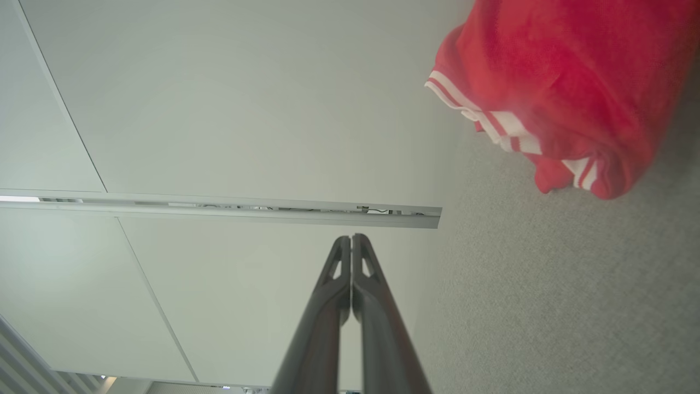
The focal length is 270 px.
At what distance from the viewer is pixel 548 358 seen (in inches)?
6.94

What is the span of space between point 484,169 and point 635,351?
200 millimetres

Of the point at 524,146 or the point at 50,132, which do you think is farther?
the point at 50,132

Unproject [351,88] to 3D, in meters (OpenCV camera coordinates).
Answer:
(0.006, -0.206, 0.511)

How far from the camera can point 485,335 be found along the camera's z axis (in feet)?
0.863

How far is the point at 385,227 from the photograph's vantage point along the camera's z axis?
0.675 meters

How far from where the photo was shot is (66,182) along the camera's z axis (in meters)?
0.634

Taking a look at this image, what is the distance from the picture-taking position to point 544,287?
185 mm

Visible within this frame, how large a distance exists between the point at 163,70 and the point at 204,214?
0.336 m

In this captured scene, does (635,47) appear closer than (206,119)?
Yes

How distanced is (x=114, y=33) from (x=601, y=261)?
0.731 m

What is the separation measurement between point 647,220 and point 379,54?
45.6cm

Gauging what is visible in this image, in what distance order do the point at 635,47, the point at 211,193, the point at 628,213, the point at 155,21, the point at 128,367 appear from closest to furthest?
the point at 635,47, the point at 628,213, the point at 155,21, the point at 211,193, the point at 128,367

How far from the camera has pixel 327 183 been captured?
0.618 m

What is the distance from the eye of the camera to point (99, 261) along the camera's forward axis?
776 mm

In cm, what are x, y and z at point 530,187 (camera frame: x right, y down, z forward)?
(14.2, -0.7, 20.6)

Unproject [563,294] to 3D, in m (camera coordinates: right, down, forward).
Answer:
(0.139, 0.063, 0.169)

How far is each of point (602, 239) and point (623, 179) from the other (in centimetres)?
5.2

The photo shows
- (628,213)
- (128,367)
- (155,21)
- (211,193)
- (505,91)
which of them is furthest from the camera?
(128,367)

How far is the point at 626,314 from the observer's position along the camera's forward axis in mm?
128

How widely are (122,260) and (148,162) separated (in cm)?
38.3

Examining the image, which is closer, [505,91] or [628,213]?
[628,213]

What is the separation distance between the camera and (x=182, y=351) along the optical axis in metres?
1.029
